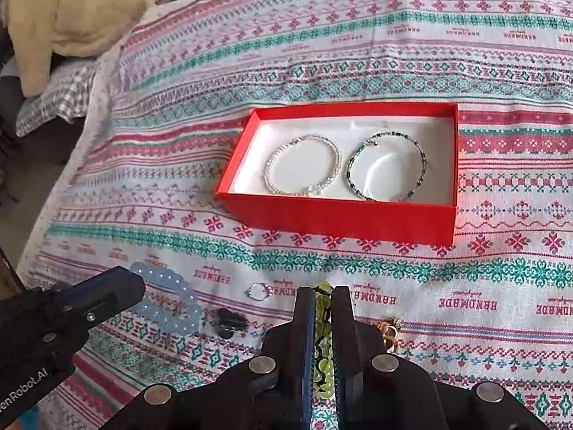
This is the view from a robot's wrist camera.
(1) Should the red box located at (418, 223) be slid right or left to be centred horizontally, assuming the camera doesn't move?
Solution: left
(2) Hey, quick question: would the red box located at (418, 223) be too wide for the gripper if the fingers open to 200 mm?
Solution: no
